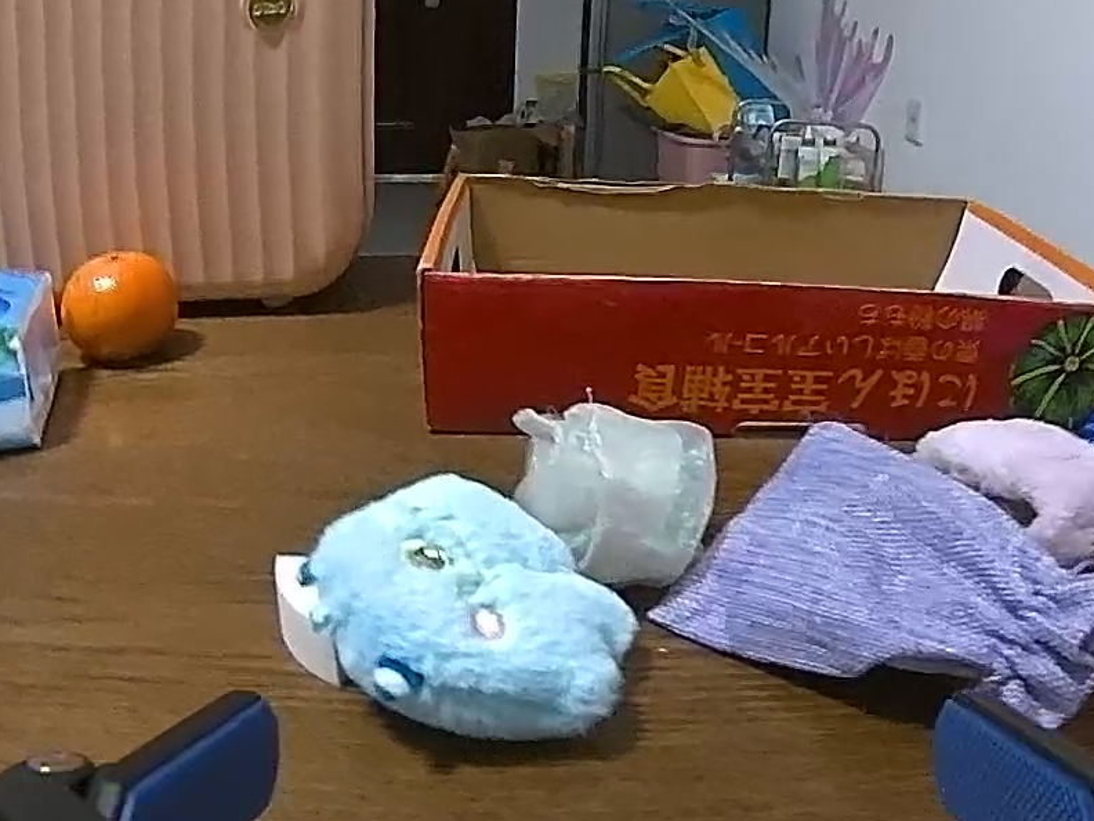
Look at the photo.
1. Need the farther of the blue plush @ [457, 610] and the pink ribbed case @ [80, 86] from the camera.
The pink ribbed case.
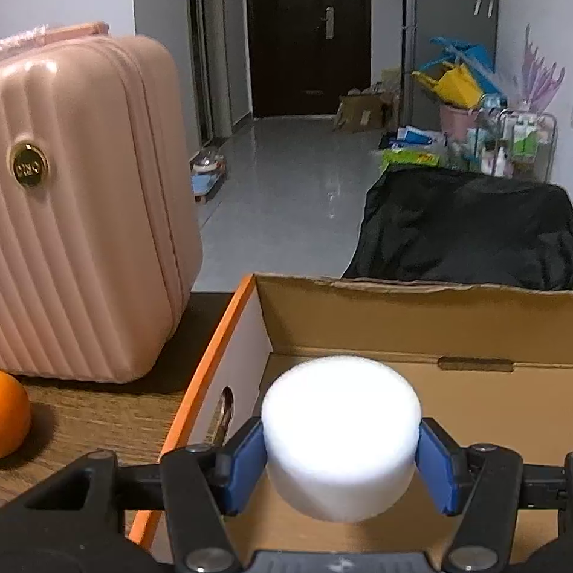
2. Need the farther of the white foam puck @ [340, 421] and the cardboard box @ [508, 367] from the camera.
The cardboard box.
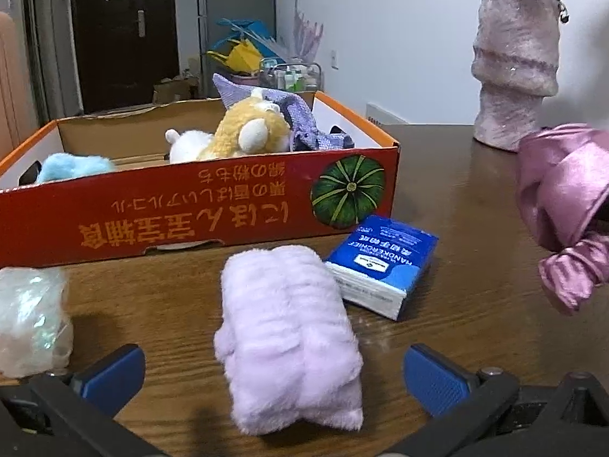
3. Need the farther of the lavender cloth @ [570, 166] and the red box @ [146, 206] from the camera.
The red box.
